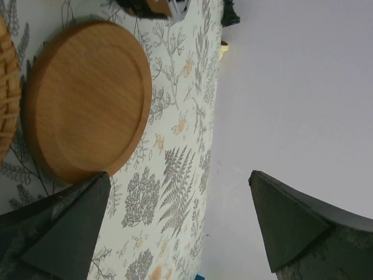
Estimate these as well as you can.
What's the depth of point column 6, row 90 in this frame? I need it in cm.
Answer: about 8.9 centimetres
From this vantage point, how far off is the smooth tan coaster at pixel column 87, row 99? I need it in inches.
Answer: about 5.0 inches
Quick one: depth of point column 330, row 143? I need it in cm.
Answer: about 33.0 centimetres
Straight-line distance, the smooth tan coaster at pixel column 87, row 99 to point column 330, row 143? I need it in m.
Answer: about 0.314 metres
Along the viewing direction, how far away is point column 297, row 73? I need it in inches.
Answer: about 12.1 inches
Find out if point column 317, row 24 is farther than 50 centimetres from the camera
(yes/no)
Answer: no
